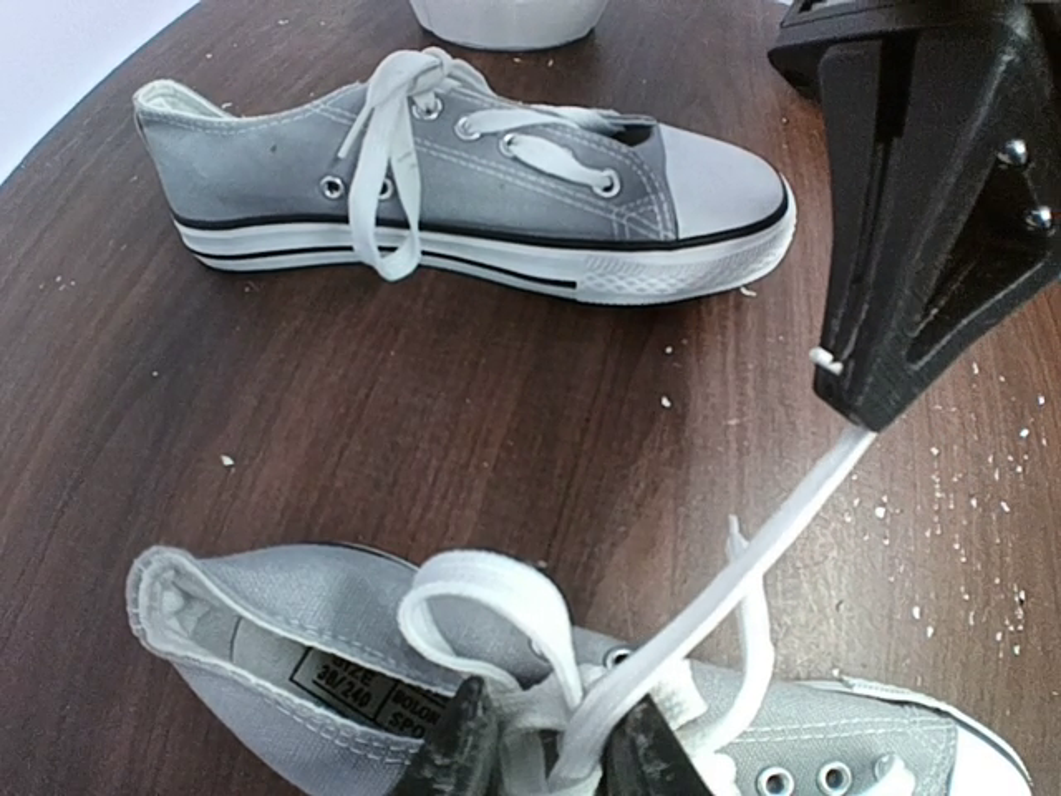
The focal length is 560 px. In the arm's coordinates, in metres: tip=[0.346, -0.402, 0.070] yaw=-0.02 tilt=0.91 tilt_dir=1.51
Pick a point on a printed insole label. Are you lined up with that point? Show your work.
Printed insole label: pixel (395, 713)
Where the gripper would land if lowered vertically: (550, 704)
Gap right in the picture ≈ -0.035 m
Gap up in the picture ≈ -0.005 m
Picture right, in the arm's axes = (cos(yaw), sin(yaw)) = (cos(-0.02), sin(-0.02)) = (1.000, -0.020)
Picture up, in the arm's axes = (-sin(yaw), cos(yaw)) = (0.020, 1.000)
Move = gap right × picture right + gap up × picture up = -0.035 × (1.000, -0.020) + (-0.005) × (0.020, 1.000) = (-0.035, -0.004) m
Goal = tip + move = (0.346, -0.402) + (-0.035, -0.004) = (0.311, -0.406) m
Distance to move = √((-0.035)² + (-0.004)²) = 0.035 m
Lined up (within 0.02 m)? 0.035 ≥ 0.02, so no
